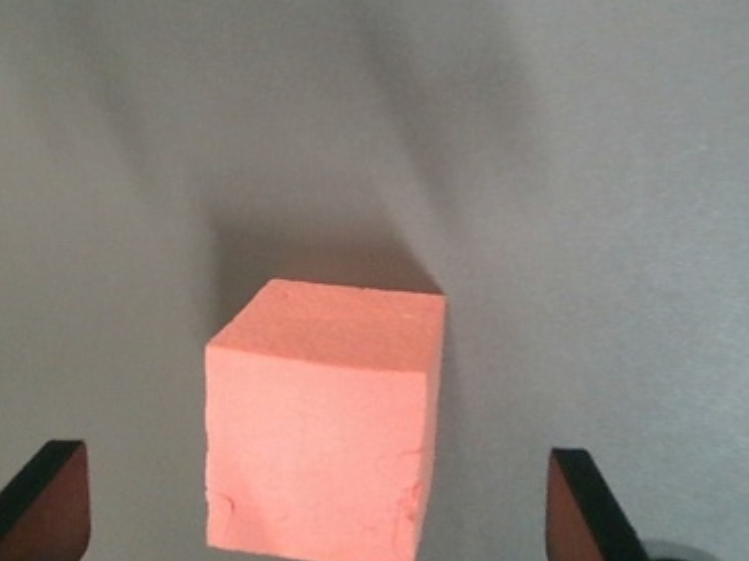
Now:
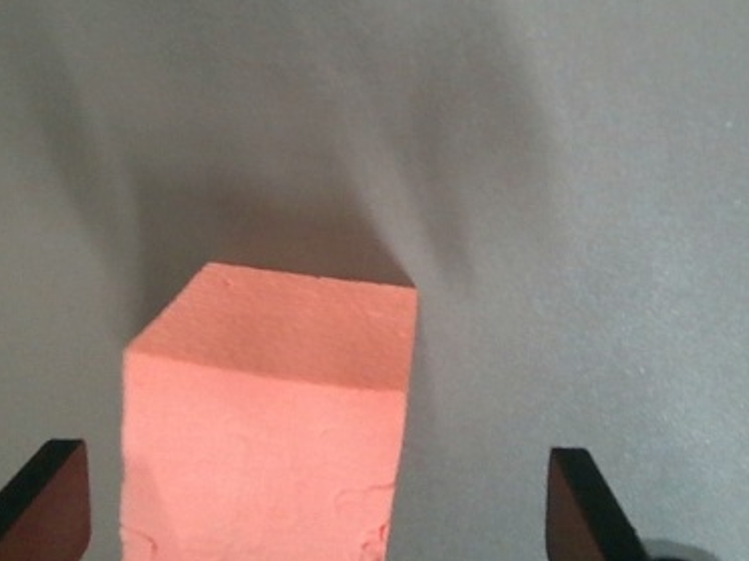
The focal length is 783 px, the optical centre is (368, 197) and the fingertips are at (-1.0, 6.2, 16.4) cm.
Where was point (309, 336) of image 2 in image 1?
[351, 333]
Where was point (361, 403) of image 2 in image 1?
[392, 384]
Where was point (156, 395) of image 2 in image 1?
[230, 381]
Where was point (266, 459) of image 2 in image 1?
[318, 431]
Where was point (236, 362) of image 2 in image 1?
[292, 354]
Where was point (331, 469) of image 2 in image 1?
[370, 438]
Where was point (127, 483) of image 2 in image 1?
[210, 453]
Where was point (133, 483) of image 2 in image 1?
[215, 454]
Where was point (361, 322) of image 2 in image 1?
[395, 322]
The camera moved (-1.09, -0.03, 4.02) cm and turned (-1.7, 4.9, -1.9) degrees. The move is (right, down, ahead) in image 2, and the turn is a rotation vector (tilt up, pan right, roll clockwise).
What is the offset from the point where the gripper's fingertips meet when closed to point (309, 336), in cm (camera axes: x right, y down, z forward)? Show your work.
In image 1: (351, 333)
Lens distortion: small
With the camera's turn undone = (351, 333) rotated by (1.7, -4.9, 1.9) degrees = (280, 308)
Disparity in x = 280 - 309 = -29 px
Pixels from centre = 280 - 368 = -88 px
Depth = (focal length * move right - pixels from centre * move ahead) / disparity = (783 * (-1.09) - (-88) * 4.02) / (-29) = (-853.47 - (-353.76)) / (-29) = -499.71 / (-29) = 17.2 cm
Right of the camera = (x - centre x) * depth / focal length = (309 - 368) * 17.2 / 783 = -1.3 cm
Down from the camera = (y - centre y) * depth / focal length = (336 - 197) * 17.2 / 783 = 3.1 cm
Offset = (right, down, depth) - fingertips = (-1.3, 3.1, 17.2) - (-1.0, 6.2, 16.4) = (-0.3, -3.1, 0.8) cm
Between the fingers? no
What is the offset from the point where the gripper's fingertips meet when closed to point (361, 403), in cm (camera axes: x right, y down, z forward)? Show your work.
In image 1: (392, 384)
Lens distortion: small
With the camera's turn undone = (392, 384) rotated by (1.7, -4.9, 1.9) degrees = (319, 359)
Disparity in y = 359 - 403 = -44 px
Pixels from centre = 359 - 197 = 162 px
Depth = (focal length * move down - pixels from centre * move ahead) / disparity = (783 * (-0.03) - 162 * 4.02) / (-44) = (-23.49 - 651.24) / (-44) = -674.73 / (-44) = 15.3 cm
Right of the camera = (x - centre x) * depth / focal length = (361 - 368) * 15.3 / 783 = -0.1 cm
Down from the camera = (y - centre y) * depth / focal length = (403 - 197) * 15.3 / 783 = 4.0 cm
Offset = (right, down, depth) - fingertips = (-0.1, 4.0, 15.3) - (-1.0, 6.2, 16.4) = (0.9, -2.2, -1.1) cm
Between the fingers? no
